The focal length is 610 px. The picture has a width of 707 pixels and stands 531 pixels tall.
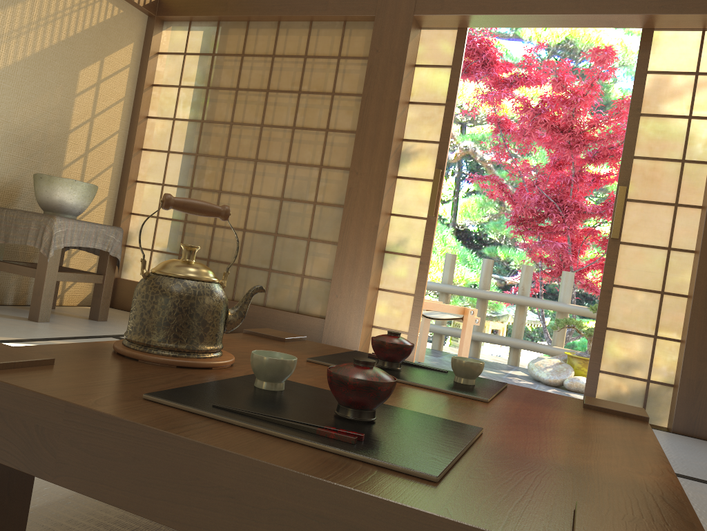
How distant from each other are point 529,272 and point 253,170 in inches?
126

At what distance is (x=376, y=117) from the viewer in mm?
3919

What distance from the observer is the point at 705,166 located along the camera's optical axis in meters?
3.41

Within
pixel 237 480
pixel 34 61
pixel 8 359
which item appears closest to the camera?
pixel 237 480

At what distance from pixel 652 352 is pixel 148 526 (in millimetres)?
3054

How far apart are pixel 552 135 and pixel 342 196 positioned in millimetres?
3144

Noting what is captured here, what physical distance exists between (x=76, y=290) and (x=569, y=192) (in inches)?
195

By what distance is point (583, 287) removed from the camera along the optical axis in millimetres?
6737

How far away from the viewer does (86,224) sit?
3.55m

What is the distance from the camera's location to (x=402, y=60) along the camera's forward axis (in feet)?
12.7

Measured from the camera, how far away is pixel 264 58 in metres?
4.36

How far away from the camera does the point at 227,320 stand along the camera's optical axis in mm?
1168

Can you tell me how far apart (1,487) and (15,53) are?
3605 millimetres

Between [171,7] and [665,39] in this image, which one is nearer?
[665,39]

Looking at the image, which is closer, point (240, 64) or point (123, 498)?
point (123, 498)

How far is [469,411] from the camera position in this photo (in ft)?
3.54

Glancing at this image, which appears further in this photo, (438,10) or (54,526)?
(438,10)

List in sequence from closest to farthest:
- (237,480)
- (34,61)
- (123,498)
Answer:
1. (237,480)
2. (123,498)
3. (34,61)

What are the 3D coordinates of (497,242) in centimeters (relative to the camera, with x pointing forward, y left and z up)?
(976, -229, 37)

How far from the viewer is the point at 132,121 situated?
4638 millimetres

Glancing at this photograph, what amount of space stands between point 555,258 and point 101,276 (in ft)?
15.0

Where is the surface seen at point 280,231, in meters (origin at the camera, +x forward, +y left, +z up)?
(4.22, 0.50, 0.23)

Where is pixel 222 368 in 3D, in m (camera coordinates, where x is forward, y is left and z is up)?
(1.10, 0.23, -0.19)
